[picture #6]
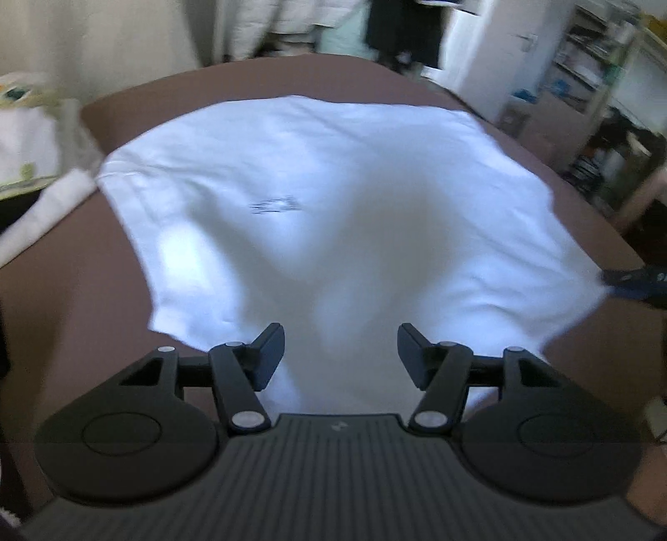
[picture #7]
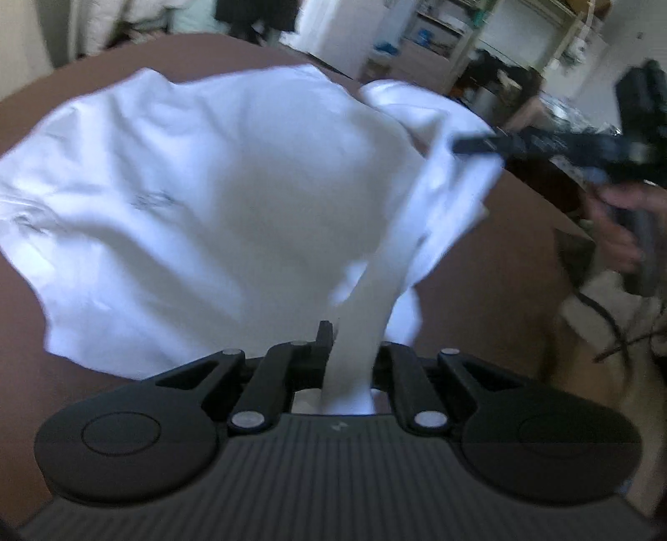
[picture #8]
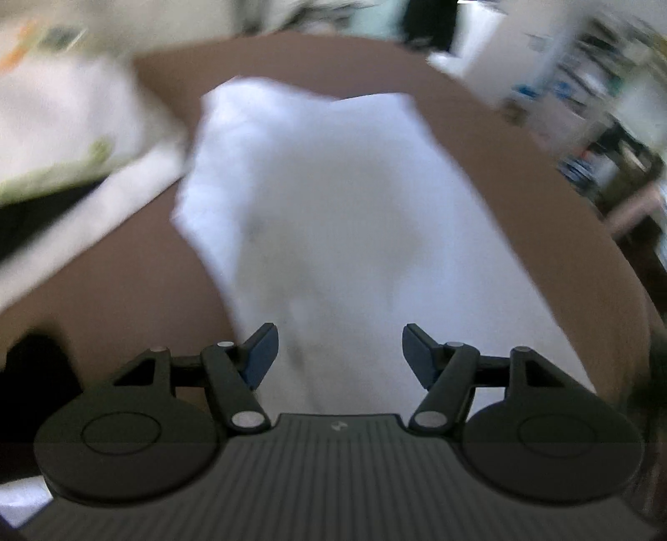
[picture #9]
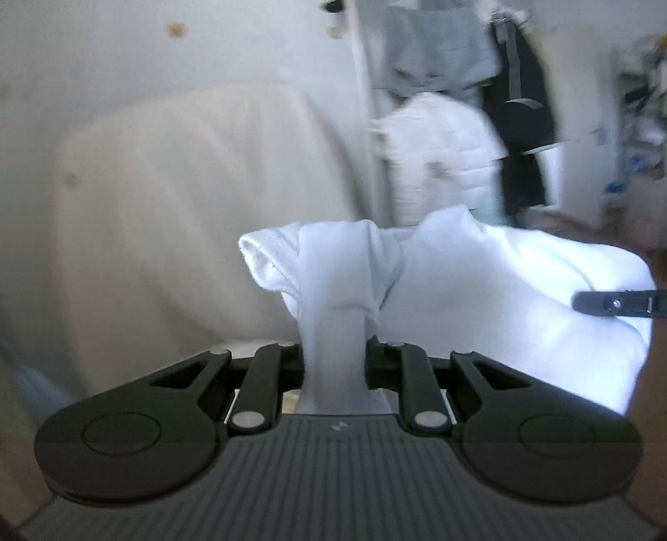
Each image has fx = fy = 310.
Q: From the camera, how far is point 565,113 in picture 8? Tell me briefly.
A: 225.7 cm.
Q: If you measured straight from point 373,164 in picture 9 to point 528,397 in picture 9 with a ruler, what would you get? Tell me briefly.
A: Straight line: 103.8 cm.
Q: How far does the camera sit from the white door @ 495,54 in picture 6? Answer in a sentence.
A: It's 229.7 cm away.
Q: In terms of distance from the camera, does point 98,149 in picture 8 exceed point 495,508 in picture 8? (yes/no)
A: Yes.
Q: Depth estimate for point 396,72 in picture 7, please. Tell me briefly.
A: Approximately 286.6 cm.
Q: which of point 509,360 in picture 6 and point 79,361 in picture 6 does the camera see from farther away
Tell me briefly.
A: point 79,361 in picture 6
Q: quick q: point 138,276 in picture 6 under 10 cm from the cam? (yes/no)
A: No.
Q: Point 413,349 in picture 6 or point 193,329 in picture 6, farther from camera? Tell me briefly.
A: point 193,329 in picture 6
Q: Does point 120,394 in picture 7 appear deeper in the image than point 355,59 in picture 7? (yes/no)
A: No.
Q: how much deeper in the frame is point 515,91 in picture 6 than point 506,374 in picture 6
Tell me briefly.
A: Around 243.6 cm deeper.
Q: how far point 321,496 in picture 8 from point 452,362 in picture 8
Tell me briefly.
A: Approximately 6.6 cm.
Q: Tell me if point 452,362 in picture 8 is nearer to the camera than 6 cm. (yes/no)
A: No.
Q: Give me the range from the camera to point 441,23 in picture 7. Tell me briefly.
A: About 242.4 cm.
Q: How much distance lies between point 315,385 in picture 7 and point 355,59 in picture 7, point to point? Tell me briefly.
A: Roughly 359.7 cm in a straight line.
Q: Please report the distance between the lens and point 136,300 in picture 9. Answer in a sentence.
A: It's roughly 63.3 cm from the lens.
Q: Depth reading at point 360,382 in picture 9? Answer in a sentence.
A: The depth is 10.9 cm.
